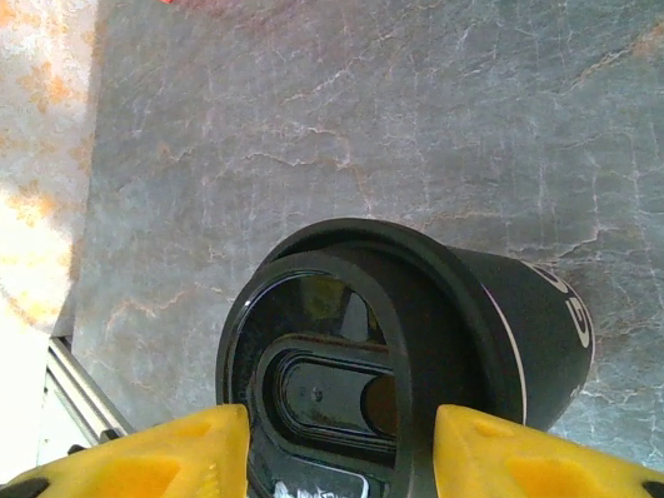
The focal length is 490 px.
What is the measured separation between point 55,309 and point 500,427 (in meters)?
0.706

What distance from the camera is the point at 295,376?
0.122 metres

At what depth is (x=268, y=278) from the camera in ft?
0.418

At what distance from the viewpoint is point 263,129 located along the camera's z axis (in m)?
0.337

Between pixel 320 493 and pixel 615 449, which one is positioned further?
pixel 615 449

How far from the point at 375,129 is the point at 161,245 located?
25.4 cm

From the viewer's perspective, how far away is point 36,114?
1.926 ft

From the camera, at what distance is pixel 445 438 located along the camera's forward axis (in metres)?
0.084

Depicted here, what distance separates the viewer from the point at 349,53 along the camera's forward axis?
0.281 meters

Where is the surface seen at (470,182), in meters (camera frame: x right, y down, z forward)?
(0.065, -0.031, 0.227)

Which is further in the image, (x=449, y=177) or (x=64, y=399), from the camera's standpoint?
(x=64, y=399)

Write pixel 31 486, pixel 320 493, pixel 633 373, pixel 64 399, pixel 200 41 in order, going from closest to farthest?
pixel 31 486 < pixel 320 493 < pixel 633 373 < pixel 200 41 < pixel 64 399

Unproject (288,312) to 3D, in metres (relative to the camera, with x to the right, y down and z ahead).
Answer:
(-0.011, 0.016, 0.126)

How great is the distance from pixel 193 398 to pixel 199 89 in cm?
25.0

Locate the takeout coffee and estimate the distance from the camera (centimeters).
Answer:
[500,324], 10.9 centimeters

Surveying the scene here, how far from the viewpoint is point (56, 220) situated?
2.076 ft

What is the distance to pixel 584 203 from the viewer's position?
19.1cm

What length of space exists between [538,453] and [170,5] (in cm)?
47.0
